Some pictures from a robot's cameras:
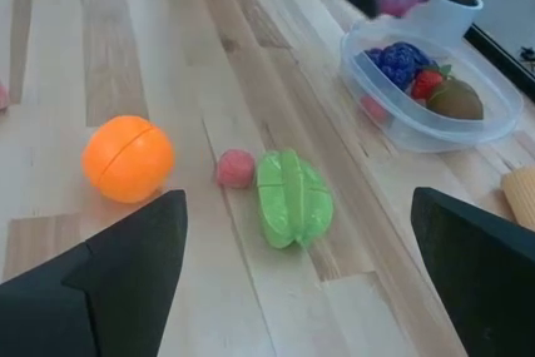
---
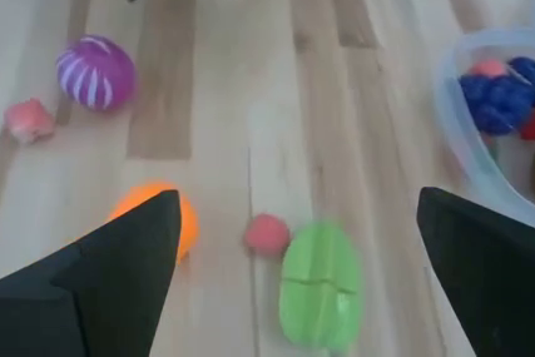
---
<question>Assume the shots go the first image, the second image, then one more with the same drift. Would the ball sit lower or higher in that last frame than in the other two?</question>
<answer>Higher.</answer>
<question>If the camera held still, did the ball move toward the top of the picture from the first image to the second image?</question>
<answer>Yes.</answer>
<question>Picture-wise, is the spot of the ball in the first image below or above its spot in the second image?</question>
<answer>Below.</answer>
